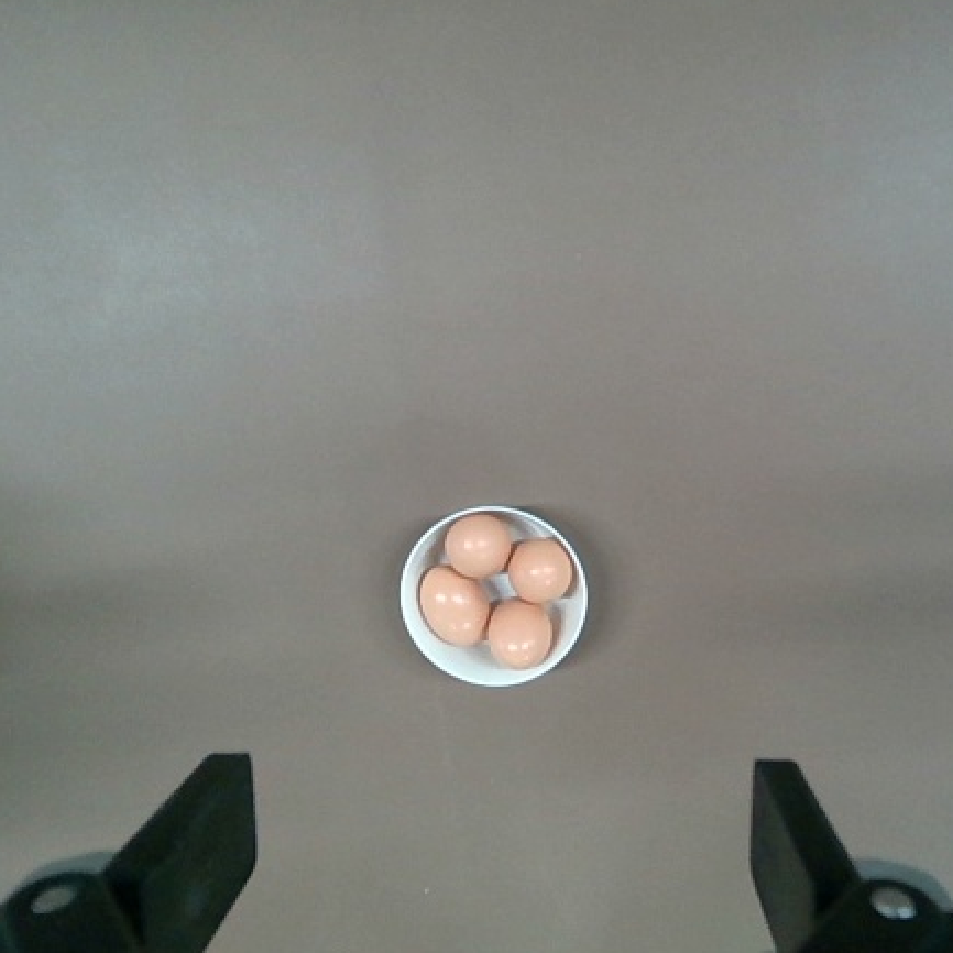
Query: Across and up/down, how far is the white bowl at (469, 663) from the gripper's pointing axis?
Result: left by 1.9 inches and down by 4.4 inches
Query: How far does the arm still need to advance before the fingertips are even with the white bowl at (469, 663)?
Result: 15.0 inches
